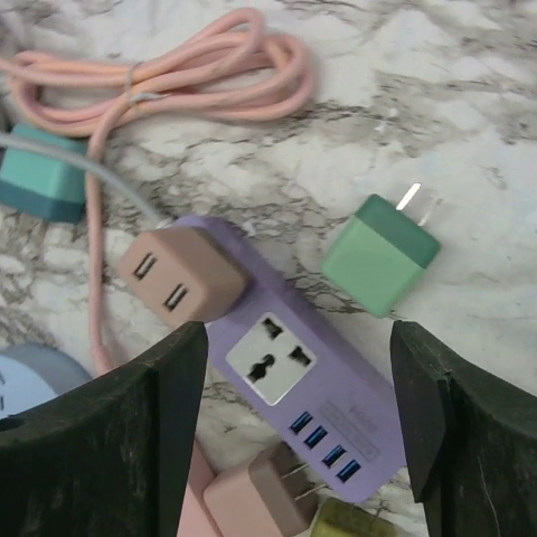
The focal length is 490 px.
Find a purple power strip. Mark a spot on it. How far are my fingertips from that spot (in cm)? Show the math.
Where the fingertips would meet: pixel (300, 331), depth ≈ 14.9 cm
Purple power strip: pixel (333, 416), depth ≈ 22.6 cm
Ahead = object depth - fingertip depth = 22.6 - 14.9 = 7.7 cm
Right of the fingertips ≈ 1.2 cm
Down from the fingertips ≈ 4.9 cm
Distance = sqrt(ahead^2 + right^2 + down^2) = sqrt(7.7^2 + 1.2^2 + 4.9^2) = 9.2 cm
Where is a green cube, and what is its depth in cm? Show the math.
Location: (383, 252)
Edges: (349, 294), (409, 218)
Apparent size = sqrt((409 - 349)^2 + (294 - 218)^2) = 97 px
Real size ≈ 4.4 cm
Depth = focal length * real size / apparent size = 490 * 4.4 / 97 = 22.2 cm
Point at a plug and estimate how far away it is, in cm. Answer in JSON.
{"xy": [181, 274], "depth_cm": 18.8}
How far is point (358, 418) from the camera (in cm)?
22.4
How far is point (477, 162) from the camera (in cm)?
23.6
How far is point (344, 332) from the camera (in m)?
0.254
